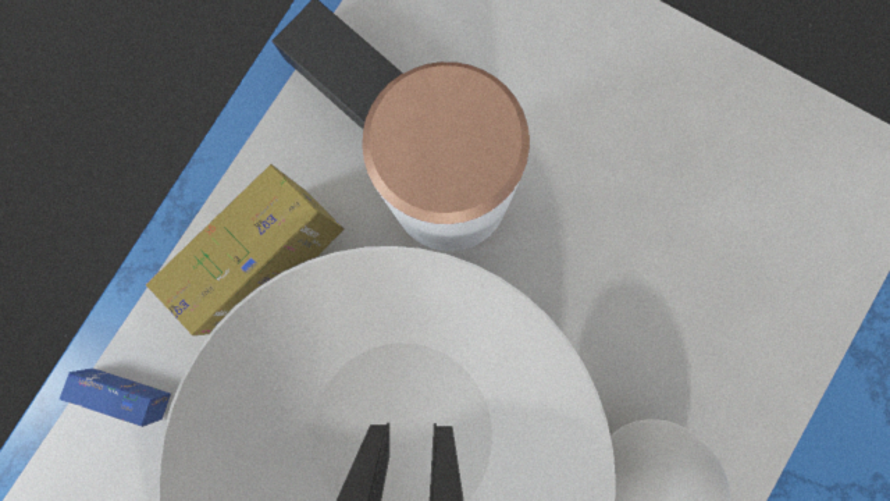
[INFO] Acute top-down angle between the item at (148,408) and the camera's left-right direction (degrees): 17
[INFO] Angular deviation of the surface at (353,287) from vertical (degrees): 39
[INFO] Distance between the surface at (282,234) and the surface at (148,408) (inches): 5.5
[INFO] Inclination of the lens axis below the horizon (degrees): 83
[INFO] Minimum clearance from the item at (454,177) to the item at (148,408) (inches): 7.1
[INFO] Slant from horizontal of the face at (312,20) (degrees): 0
